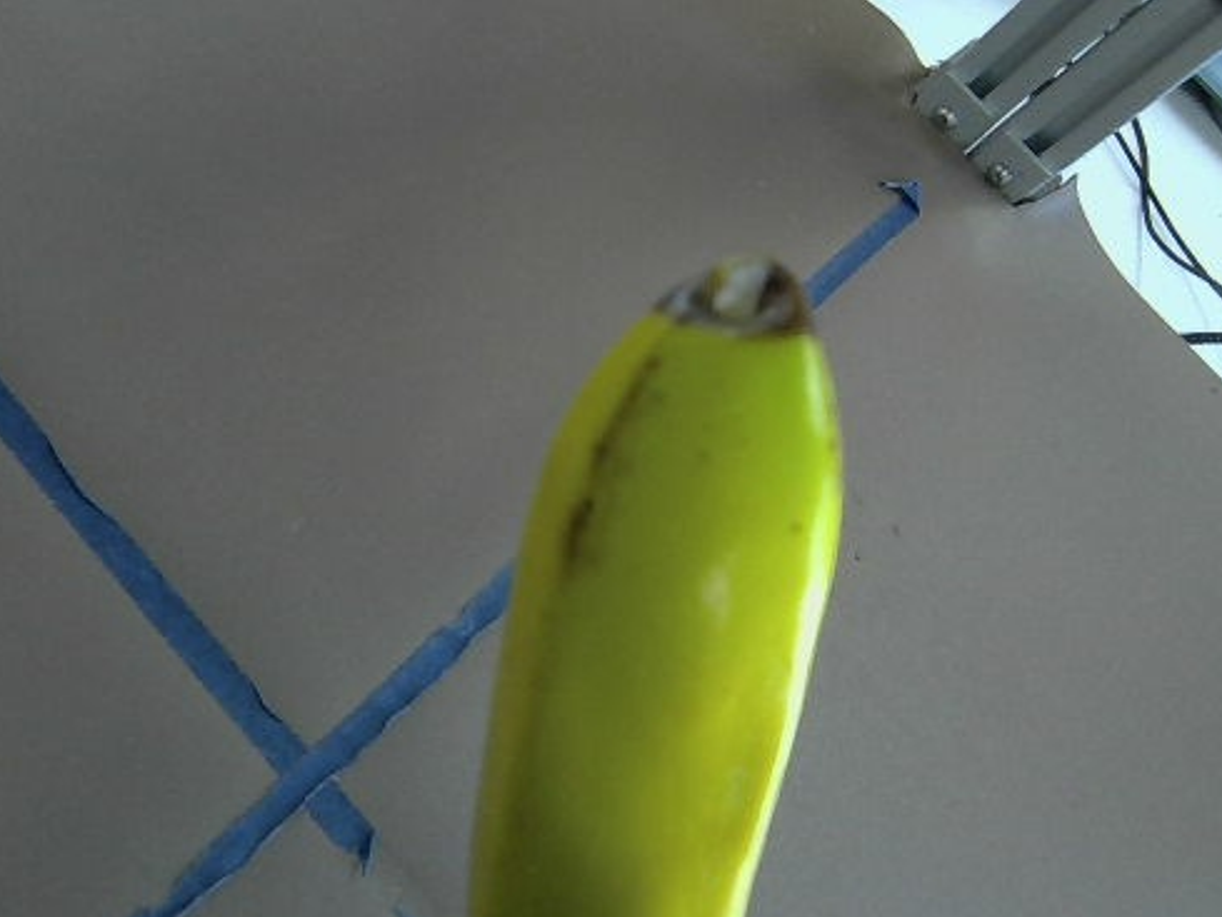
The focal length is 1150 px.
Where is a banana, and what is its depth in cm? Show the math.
Pixel: (680, 535)
Edge pixels: (512, 610), (809, 661)
Span in pixels = √((809 − 512)² + (661 − 610)²) = 301 px
Real span ≈ 3.1 cm
Distance from the camera = focal length × real span ÷ span in pixels = 1150 × 3.1 ÷ 301 = 11.8 cm
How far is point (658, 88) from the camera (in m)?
0.449
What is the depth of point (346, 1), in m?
0.413
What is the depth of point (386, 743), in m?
0.308
